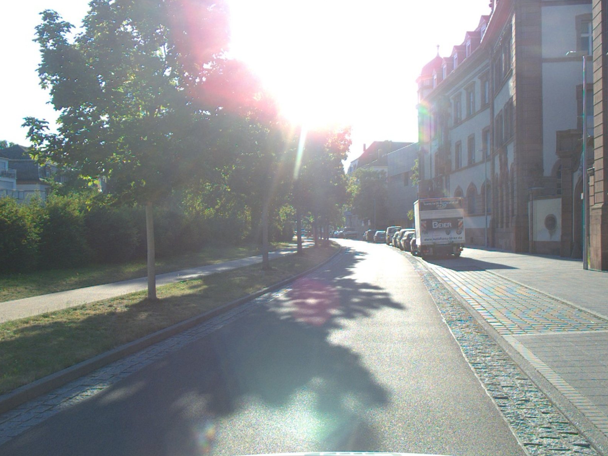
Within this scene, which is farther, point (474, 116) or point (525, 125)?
point (474, 116)

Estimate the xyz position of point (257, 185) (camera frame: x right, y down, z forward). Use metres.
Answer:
(-1.74, -1.51, 22.99)

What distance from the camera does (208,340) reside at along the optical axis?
900cm

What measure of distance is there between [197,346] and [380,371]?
3.03 meters

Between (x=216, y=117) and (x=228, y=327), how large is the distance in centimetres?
372

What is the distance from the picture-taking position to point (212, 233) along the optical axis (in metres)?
42.9

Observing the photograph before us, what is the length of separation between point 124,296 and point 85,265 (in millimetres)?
9365

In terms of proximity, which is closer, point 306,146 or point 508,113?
point 306,146

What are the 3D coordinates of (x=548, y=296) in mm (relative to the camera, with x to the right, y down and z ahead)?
(5322, 1435, 13271)

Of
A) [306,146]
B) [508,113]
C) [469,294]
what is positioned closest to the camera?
[469,294]

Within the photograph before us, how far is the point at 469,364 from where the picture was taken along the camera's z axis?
22.8 ft

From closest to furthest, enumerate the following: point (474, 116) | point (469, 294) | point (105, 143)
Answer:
point (105, 143) → point (469, 294) → point (474, 116)

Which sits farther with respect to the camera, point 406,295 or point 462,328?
point 406,295

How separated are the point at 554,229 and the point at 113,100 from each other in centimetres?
2647

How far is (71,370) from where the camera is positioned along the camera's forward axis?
6.69 metres

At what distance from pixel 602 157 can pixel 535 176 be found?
13587 millimetres

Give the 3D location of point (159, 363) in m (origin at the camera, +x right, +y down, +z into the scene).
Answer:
(-1.73, 1.55, 7.42)

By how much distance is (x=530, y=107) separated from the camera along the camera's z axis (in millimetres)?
35624

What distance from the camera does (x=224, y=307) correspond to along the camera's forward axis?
41.0 ft

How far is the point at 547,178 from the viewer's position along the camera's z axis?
35537 millimetres

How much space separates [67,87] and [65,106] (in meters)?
0.38

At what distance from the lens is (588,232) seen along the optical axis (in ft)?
68.2

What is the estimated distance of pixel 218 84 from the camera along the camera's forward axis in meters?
10.8
